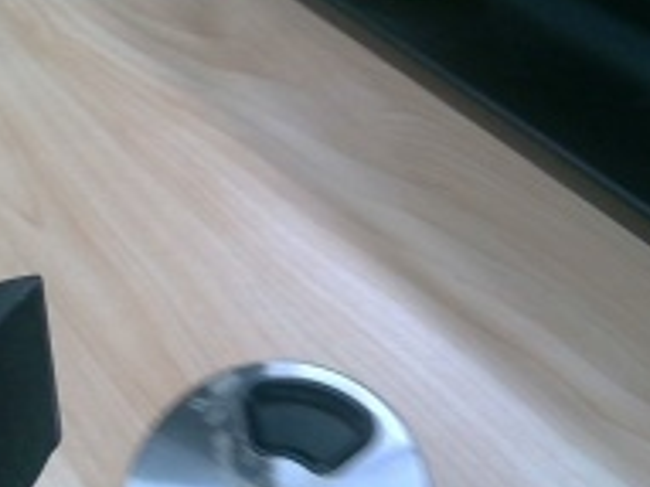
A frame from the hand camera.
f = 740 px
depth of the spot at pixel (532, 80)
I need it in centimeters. The distance from the camera to the spot at pixel (532, 80) is 30.0 cm.
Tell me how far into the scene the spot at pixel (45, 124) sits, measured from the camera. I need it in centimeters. Relative to the camera, the spot at pixel (45, 124) sits at a depth of 30.2 cm.
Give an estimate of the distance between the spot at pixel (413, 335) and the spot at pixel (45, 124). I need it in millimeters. The vector from the spot at pixel (413, 335) to the spot at pixel (45, 124) has a length of 174 mm.
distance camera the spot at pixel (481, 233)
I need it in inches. The spot at pixel (481, 233) has a depth from the camera of 10.5 in.
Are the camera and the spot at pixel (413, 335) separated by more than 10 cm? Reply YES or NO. YES
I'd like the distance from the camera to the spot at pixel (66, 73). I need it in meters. The distance between the lens and the spot at pixel (66, 73) is 0.322 m.
